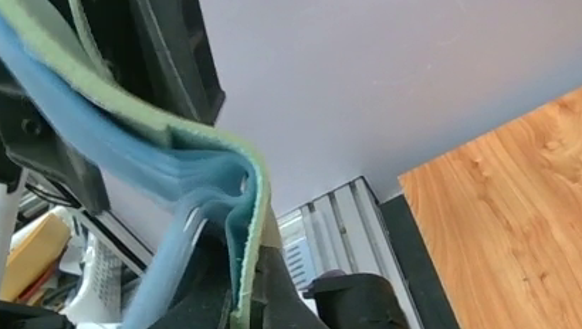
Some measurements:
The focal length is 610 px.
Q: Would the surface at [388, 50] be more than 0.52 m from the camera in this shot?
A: yes
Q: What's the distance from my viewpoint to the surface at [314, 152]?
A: ~0.747 m
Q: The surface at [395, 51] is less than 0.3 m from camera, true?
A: no
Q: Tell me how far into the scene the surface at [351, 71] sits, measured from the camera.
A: ~0.691 m
